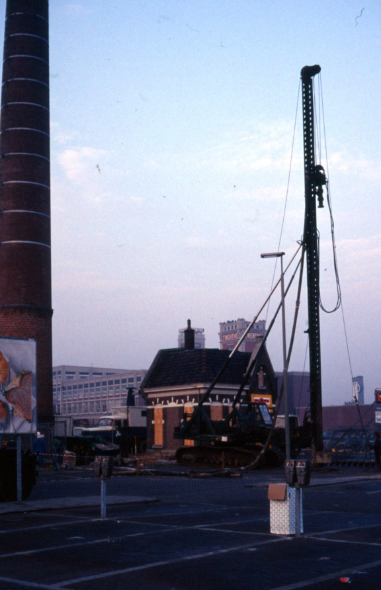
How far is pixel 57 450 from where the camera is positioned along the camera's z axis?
36492mm

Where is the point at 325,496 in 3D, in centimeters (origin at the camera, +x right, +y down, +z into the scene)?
(371, 555, 1874)

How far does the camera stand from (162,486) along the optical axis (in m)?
21.9

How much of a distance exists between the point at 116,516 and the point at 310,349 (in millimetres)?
15731

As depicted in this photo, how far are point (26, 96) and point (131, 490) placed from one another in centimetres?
2850

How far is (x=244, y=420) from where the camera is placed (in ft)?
104

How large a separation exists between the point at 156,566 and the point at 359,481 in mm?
16636

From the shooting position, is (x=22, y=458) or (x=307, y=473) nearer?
(x=307, y=473)

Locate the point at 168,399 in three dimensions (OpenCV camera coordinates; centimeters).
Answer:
(-151, 713, 4645)

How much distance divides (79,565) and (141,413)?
136 feet

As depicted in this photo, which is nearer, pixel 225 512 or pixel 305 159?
pixel 225 512

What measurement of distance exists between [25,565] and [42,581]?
1.07 metres

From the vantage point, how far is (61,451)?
36894 mm

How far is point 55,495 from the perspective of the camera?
18.8 m

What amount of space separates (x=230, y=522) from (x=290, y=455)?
13.0m

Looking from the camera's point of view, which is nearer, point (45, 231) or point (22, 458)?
point (22, 458)

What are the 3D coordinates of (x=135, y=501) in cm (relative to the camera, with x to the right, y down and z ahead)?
(-136, 509, 1686)

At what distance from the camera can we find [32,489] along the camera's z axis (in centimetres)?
2009

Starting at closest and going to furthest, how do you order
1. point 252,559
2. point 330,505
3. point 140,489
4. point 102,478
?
point 252,559 < point 102,478 < point 330,505 < point 140,489

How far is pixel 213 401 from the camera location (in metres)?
44.4

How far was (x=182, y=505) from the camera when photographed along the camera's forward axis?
1657 cm

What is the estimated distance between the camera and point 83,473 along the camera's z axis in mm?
28101

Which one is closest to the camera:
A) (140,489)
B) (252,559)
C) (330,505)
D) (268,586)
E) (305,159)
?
(268,586)
